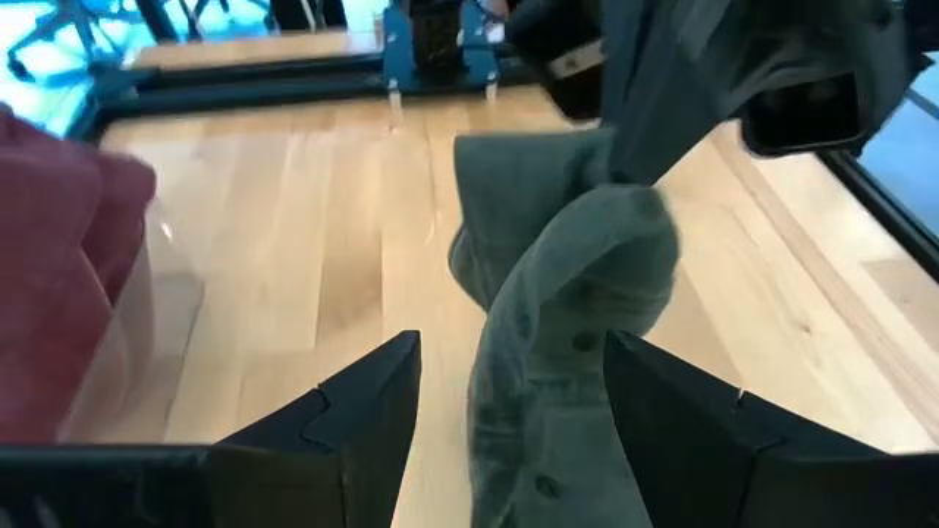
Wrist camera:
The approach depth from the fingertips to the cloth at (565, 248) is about 0.02 meters.
